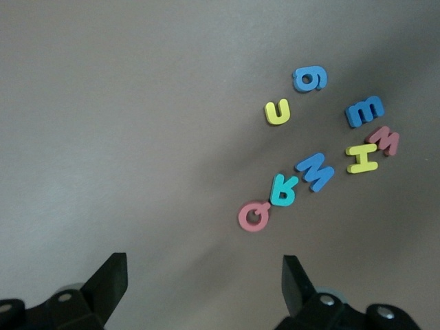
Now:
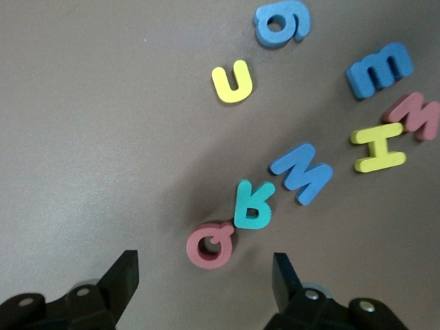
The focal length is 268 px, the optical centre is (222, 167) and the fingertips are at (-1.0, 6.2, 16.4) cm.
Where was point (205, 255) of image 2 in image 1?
[250, 222]
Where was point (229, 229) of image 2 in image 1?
[267, 205]
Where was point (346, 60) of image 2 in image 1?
[345, 103]
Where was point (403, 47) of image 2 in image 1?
[379, 99]
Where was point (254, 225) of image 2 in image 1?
[283, 203]
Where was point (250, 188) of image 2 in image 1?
[283, 179]
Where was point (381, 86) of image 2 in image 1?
[365, 121]
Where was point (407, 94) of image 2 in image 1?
[380, 127]
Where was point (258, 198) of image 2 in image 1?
[287, 186]
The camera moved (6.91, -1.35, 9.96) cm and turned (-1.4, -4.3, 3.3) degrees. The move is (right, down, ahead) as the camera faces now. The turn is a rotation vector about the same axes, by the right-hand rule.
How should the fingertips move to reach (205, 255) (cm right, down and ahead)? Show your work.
Same point in image 1: (250, 222)
Lens distortion: small
Without the rotation = (250, 222) rotated by (1.4, 4.3, -3.3) degrees = (273, 213)
Parallax in x = 273 - 205 = 68 px
Pixels from centre = 273 - 222 = 51 px
Depth = (focal length * move right - pixels from centre * move ahead) / parallax = (268 * 6.91 - 51 * 9.96) / 68 = (1851.88 - 507.96) / 68 = 1343.92 / 68 = 19.8 cm
Right of the camera = (x - centre x) * depth / focal length = (205 - 222) * 19.8 / 268 = -1.3 cm
Down from the camera = (y - centre y) * depth / focal length = (255 - 167) * 19.8 / 268 = 6.5 cm
From the fingertips = (right, down, depth) - fingertips = (-1.3, 6.5, 19.8) - (-1.0, 6.2, 16.4) = (-0.3, 0.3, 3.4) cm
Between the fingers? no
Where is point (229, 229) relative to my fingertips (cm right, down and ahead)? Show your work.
Same point in image 1: (267, 205)
Lens distortion: small
Without the rotation = (267, 205) rotated by (1.4, 4.3, -3.3) degrees = (290, 196)
Parallax in x = 290 - 229 = 61 px
Pixels from centre = 290 - 222 = 68 px
Depth = (focal length * move right - pixels from centre * move ahead) / parallax = (268 * 6.91 - 68 * 9.96) / 61 = (1851.88 - 677.28) / 61 = 1174.6 / 61 = 19.3 cm
Right of the camera = (x - centre x) * depth / focal length = (229 - 222) * 19.3 / 268 = 0.5 cm
Down from the camera = (y - centre y) * depth / focal length = (229 - 167) * 19.3 / 268 = 4.5 cm
From the fingertips = (right, down, depth) - fingertips = (0.5, 4.5, 19.3) - (-1.0, 6.2, 16.4) = (1.5, -1.7, 2.9) cm
Between the fingers? no
